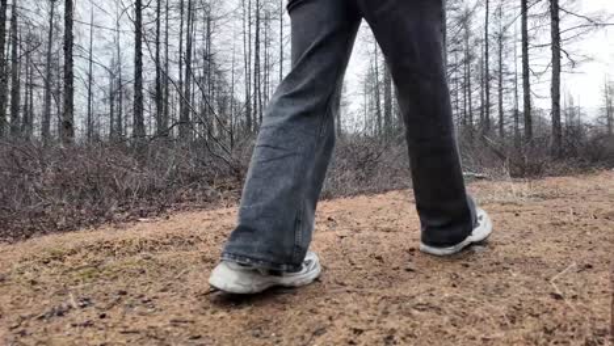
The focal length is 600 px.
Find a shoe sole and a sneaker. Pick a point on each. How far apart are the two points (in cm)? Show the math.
Shoe sole: at (263, 283), depth ≈ 137.0 cm
Sneaker: at (261, 277), depth ≈ 136.9 cm
Offset across the image ≈ 1.5 cm
Depth offset = 137.0 - 136.9 = 0.1 cm
Total distance = √(offset across the image² + depth offset²) = √(1.5² + 0.1²) = 1.5 cm
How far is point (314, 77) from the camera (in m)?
1.408
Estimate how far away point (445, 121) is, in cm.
146.8
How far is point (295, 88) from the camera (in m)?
1.409
